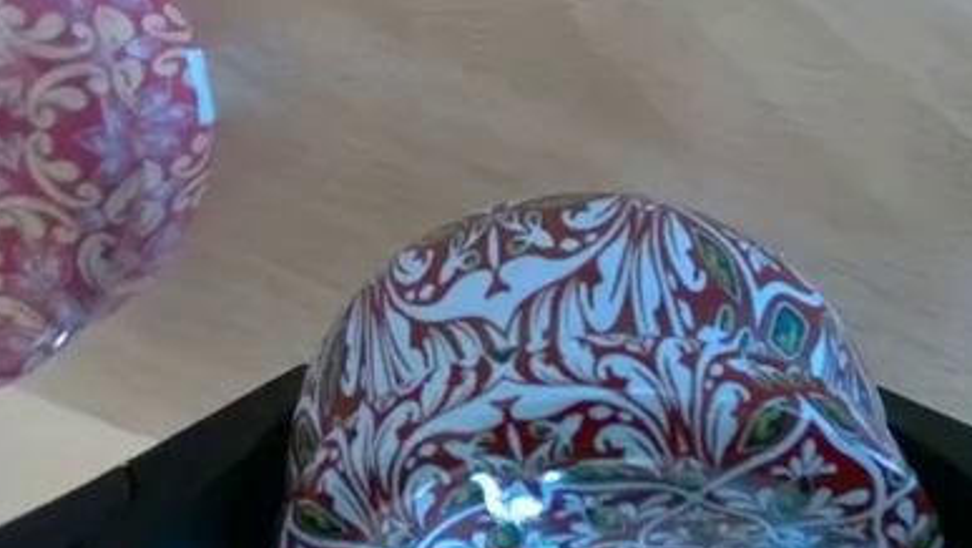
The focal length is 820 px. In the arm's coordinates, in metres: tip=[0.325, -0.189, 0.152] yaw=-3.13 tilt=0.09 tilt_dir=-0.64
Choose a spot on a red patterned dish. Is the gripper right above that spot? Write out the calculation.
Red patterned dish: at (611, 529)
Spot straight below the gripper: (577, 401)
Offset right in the picture ≈ 0.003 m
Offset up in the picture ≈ 0.007 m, ignoring height (the point only appears below the landing spot because of the viewpoint)
Picture right, in the arm's axes = (cos(yaw), sin(yaw)) = (cos(-3.13), sin(-3.13)) = (-1.000, -0.012)
Picture up, in the arm's axes = (-sin(yaw), cos(yaw)) = (0.012, -1.000)
Move = offset right × picture right + offset up × picture up = 0.003 × (-1.000, -0.012) + 0.007 × (0.012, -1.000) = (-0.003, -0.007) m
Goal = tip + move = (0.325, -0.189) + (-0.003, -0.007) = (0.322, -0.196) m
Length of the move = √((-0.003)² + (-0.007)²) = 0.008 m
Lined up (within 0.02 m)? 0.008 < 0.02, so yes
